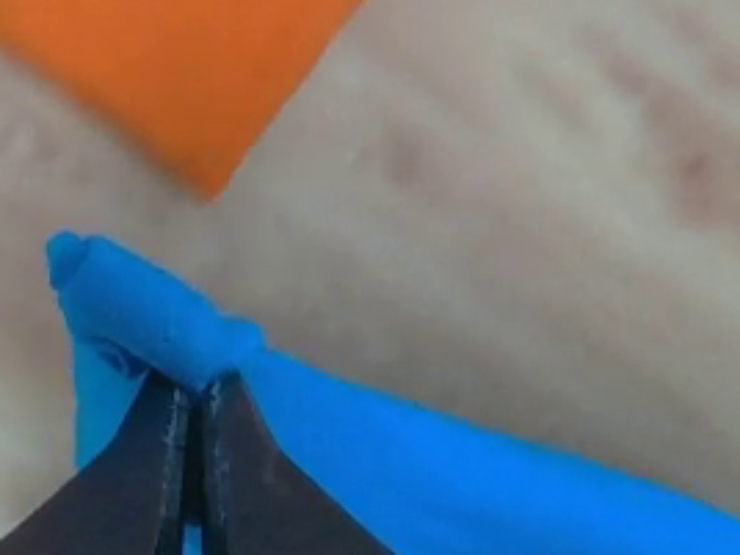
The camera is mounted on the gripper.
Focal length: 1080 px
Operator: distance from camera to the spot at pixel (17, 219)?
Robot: 41.5 cm.
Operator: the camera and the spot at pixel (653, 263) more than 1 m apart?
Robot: No.
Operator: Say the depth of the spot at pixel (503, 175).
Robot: 51.4 cm.
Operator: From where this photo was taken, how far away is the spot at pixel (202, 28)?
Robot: 42.3 cm.
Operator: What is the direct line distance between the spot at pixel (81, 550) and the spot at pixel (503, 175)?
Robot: 44.6 cm.
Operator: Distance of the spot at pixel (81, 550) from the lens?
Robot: 8.2 cm.
